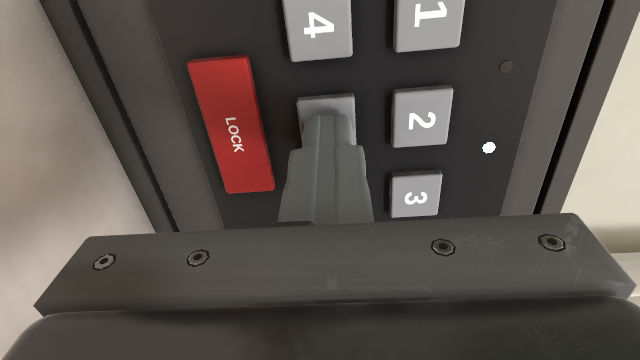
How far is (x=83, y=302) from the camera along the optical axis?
0.221 ft

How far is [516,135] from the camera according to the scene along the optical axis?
170 millimetres

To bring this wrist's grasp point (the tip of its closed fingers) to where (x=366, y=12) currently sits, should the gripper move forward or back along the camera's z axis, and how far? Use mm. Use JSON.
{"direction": "back", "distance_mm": 23}

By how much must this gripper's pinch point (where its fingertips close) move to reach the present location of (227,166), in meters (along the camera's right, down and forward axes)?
(-0.051, 0.014, 0.015)

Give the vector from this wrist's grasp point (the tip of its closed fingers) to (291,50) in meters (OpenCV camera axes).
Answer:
(-0.016, -0.032, -0.019)

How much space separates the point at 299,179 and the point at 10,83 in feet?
0.366

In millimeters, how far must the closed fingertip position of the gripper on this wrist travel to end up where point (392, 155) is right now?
37

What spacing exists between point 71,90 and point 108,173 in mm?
42

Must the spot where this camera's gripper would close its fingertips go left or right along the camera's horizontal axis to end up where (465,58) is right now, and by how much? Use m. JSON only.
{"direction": "right", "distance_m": 0.057}

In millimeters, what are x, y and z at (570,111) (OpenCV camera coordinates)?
(120, -33, 169)

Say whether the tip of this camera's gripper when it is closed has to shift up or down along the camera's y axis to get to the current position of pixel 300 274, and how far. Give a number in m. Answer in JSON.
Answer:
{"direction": "down", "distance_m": 0.039}

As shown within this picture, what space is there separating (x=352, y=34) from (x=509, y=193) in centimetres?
12.3

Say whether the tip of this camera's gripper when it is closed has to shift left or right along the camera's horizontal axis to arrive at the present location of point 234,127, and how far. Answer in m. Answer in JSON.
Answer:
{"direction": "left", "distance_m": 0.044}

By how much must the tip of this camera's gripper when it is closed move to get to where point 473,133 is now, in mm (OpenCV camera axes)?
(70, -1, 7)

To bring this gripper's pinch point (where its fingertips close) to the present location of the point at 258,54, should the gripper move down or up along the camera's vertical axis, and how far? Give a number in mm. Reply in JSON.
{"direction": "up", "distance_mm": 32}

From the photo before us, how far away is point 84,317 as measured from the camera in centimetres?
6.4

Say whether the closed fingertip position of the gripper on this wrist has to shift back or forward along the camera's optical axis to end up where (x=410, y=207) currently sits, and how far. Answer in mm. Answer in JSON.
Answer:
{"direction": "forward", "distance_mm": 28}

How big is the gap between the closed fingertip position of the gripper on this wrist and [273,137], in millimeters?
29

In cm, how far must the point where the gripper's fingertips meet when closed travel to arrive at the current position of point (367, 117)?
2.0

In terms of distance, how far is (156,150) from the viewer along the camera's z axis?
182 millimetres
